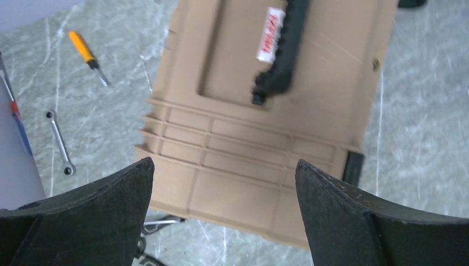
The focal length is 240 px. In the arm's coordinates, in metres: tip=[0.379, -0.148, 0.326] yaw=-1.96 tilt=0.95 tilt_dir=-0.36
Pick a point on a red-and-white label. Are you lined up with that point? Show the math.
Red-and-white label: at (269, 34)
Going straight down, the gripper lands at: (231, 157)
Error right in the image ≈ 0.040 m
Error up in the image ≈ 0.133 m
Image right, in the arm's axes = (cos(yaw), sin(yaw)) = (cos(-1.96), sin(-1.96)) = (-0.379, -0.925)
Image up, in the arm's axes = (-sin(yaw), cos(yaw)) = (0.925, -0.379)
Move = error right × image right + error up × image up = 0.040 × (-0.379, -0.925) + 0.133 × (0.925, -0.379) = (0.108, -0.087) m
Target = tip + move = (0.379, -0.148) + (0.108, -0.087) = (0.487, -0.235) m
Length of the move = √(0.108² + (-0.087)²) = 0.139 m
Lined up (within 0.02 m)? 0.139 ≥ 0.02, so no
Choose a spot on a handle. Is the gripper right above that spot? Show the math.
Handle: at (278, 58)
Going straight down, the gripper lands at: (231, 157)
Error right in the image ≈ 0.040 m
Error up in the image ≈ 0.084 m
Image right, in the arm's axes = (cos(yaw), sin(yaw)) = (cos(-1.96), sin(-1.96)) = (-0.379, -0.925)
Image up, in the arm's axes = (-sin(yaw), cos(yaw)) = (0.925, -0.379)
Move = error right × image right + error up × image up = 0.040 × (-0.379, -0.925) + 0.084 × (0.925, -0.379) = (0.063, -0.069) m
Target = tip + move = (0.379, -0.148) + (0.063, -0.069) = (0.442, -0.217) m
Length of the move = √(0.063² + (-0.069)²) = 0.093 m
Lined up (within 0.02 m)? 0.093 ≥ 0.02, so no
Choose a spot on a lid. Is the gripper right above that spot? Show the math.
Lid: at (249, 155)
Going straight down, the gripper lands at: (231, 157)
Error right in the image ≈ 0.018 m
Error up in the image ≈ 0.002 m
Image right, in the arm's axes = (cos(yaw), sin(yaw)) = (cos(-1.96), sin(-1.96)) = (-0.379, -0.925)
Image up, in the arm's axes = (-sin(yaw), cos(yaw)) = (0.925, -0.379)
Move = error right × image right + error up × image up = 0.018 × (-0.379, -0.925) + 0.002 × (0.925, -0.379) = (-0.005, -0.017) m
Target = tip + move = (0.379, -0.148) + (-0.005, -0.017) = (0.374, -0.165) m
Length of the move = √((-0.005)² + (-0.017)²) = 0.018 m
Lined up (within 0.02 m)? 0.018 < 0.02, so yes
